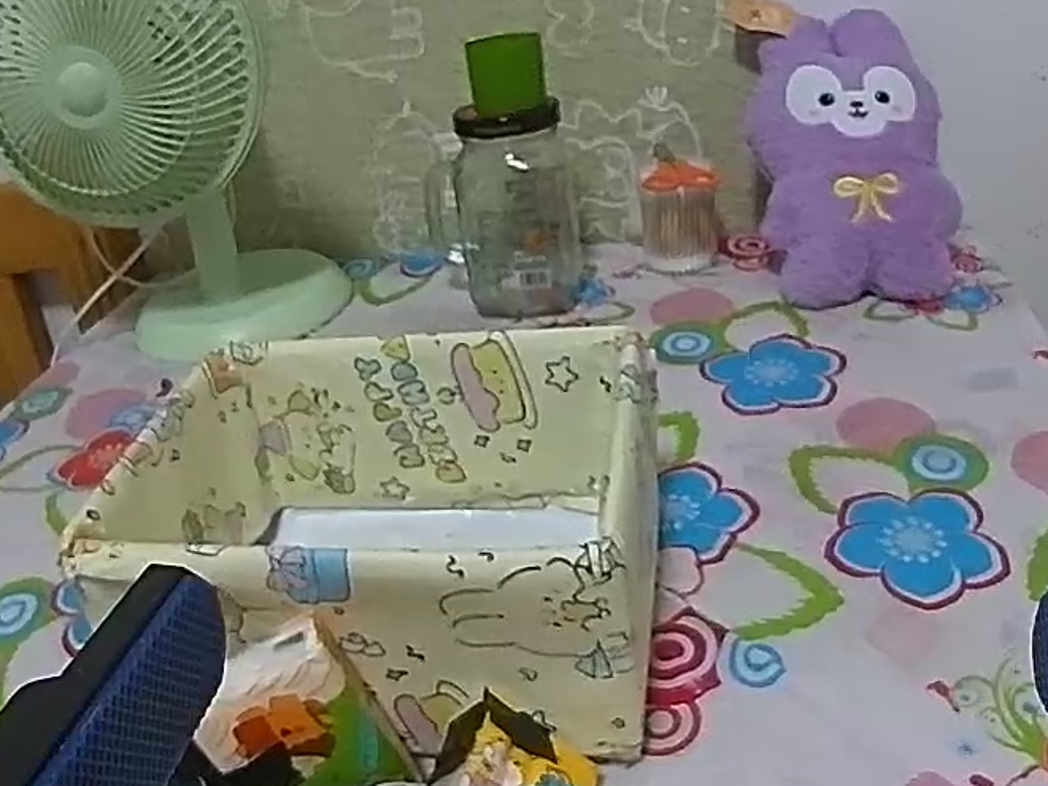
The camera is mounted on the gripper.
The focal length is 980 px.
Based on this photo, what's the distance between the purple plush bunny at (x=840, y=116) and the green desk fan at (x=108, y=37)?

47.7 cm

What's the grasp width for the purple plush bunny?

11.9 cm

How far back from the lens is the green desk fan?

51.8 cm

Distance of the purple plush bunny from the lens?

64.6 cm

